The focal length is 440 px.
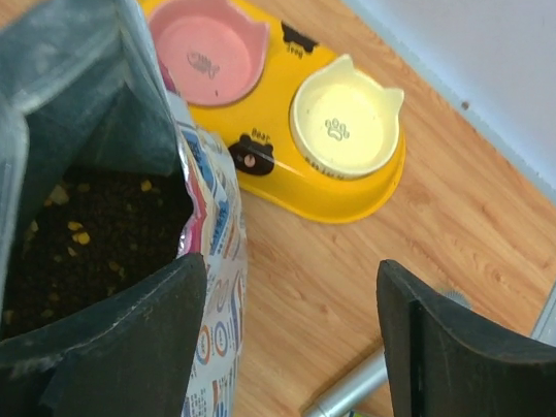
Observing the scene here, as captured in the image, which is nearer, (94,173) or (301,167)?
(94,173)

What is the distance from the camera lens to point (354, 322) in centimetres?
51.3

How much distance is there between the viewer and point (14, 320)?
31.2 cm

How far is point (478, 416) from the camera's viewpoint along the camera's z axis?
5.9cm

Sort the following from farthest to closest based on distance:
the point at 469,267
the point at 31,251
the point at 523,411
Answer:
1. the point at 469,267
2. the point at 31,251
3. the point at 523,411

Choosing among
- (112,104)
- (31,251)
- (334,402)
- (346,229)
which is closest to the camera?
(112,104)

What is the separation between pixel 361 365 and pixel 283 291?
0.121 metres

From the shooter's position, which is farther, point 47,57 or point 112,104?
point 112,104

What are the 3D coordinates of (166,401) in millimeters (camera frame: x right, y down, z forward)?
(-27, 48, 111)

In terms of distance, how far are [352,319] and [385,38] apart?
0.384 metres

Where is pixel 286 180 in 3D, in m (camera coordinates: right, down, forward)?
(0.010, -0.031, 0.482)

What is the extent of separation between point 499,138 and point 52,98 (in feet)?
1.995

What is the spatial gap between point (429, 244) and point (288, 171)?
8.57 inches

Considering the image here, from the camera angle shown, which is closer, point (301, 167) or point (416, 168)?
point (301, 167)

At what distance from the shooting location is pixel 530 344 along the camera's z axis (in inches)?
2.73

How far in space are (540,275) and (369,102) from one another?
0.351m

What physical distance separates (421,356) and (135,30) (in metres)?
0.157

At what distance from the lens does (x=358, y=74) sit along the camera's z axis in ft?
1.655

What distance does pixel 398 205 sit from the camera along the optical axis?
555 mm

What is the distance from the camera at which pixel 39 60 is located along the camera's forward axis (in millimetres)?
174

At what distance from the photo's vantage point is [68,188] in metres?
0.329

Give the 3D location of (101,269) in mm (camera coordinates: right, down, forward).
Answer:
(-126, 44, 327)

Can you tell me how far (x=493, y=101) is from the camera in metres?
0.594
